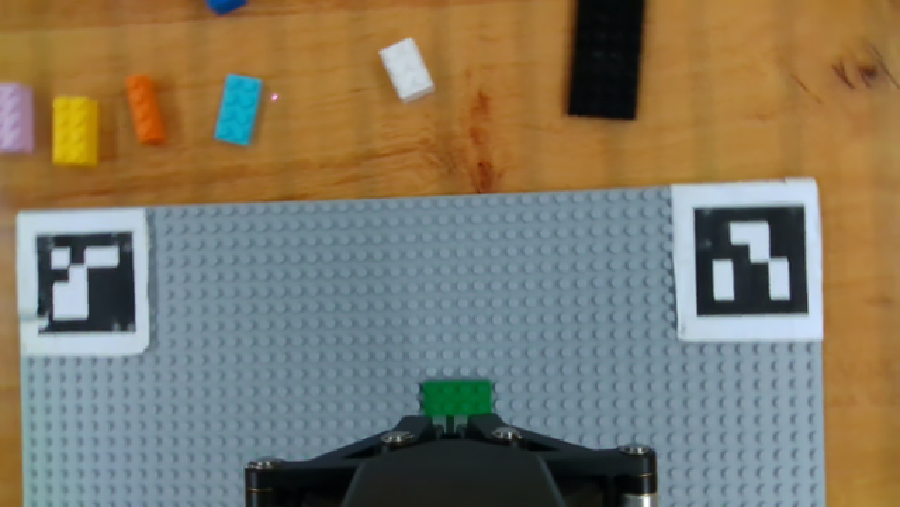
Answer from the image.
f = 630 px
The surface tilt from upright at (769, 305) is 89 degrees.
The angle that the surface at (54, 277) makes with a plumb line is 89 degrees.
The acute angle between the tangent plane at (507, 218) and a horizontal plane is 0 degrees.
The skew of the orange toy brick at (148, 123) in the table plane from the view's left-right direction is 76 degrees.
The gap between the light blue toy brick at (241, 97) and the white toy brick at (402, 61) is 6 cm.
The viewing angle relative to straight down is 4 degrees.
